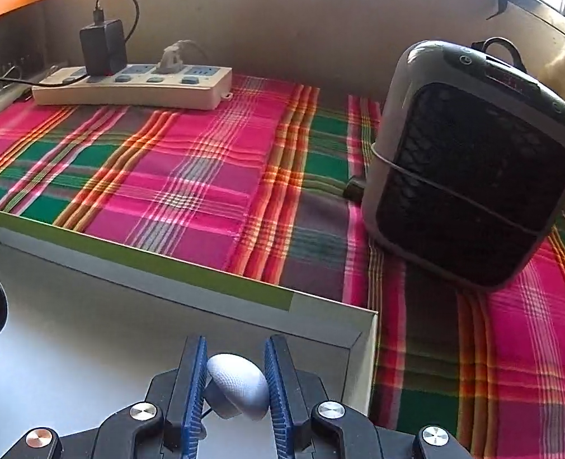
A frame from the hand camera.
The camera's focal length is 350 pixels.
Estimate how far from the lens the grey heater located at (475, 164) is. about 15.5cm
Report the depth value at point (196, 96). about 32.6cm
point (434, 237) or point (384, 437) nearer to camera point (384, 437)
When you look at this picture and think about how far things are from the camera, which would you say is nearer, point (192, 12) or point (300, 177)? point (300, 177)
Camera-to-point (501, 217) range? about 16.0cm
